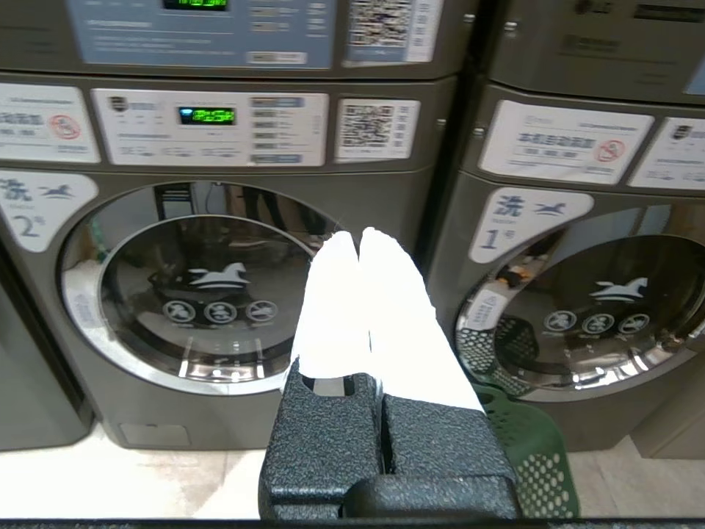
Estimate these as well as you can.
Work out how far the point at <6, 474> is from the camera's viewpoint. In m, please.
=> approx. 1.115m
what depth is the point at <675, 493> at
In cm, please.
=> approx. 129.9cm
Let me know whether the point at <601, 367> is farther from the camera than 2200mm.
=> no
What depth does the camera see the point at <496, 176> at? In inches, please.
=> approx. 27.1in
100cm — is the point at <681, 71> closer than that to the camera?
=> yes
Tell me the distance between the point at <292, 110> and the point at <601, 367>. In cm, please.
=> approx. 85.3cm
